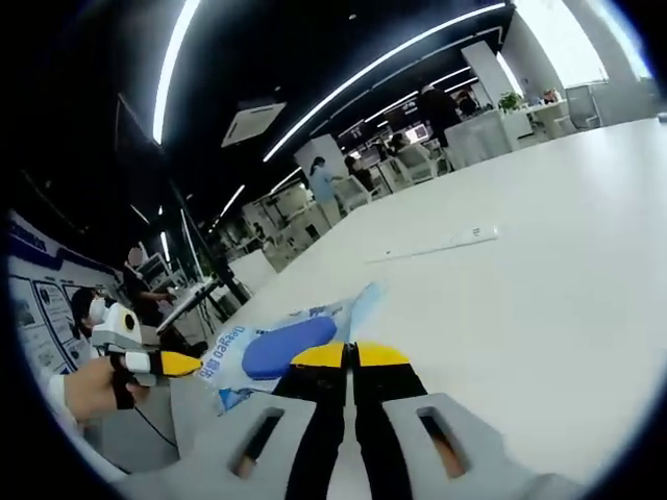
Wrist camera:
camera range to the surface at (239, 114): 8.0 feet
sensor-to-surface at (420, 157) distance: 8.2 feet
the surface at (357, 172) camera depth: 10.0 feet
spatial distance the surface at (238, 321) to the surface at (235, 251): 16.5 feet
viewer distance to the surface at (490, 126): 3.4 feet
